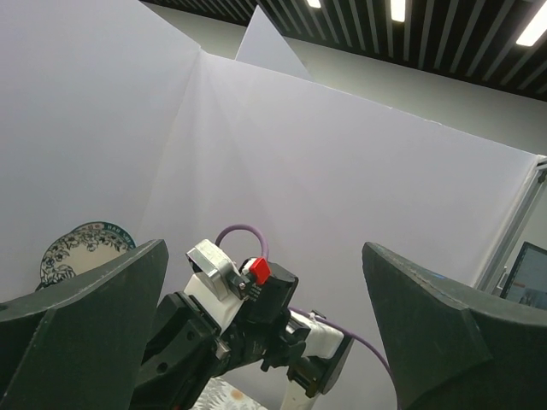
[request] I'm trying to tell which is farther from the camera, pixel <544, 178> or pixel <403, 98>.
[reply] Pixel <403, 98> is further away.
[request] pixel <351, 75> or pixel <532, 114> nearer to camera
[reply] Pixel <532, 114>, by the look of it.
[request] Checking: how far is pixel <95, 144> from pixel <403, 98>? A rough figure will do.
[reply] That's roughly 3.4 m.
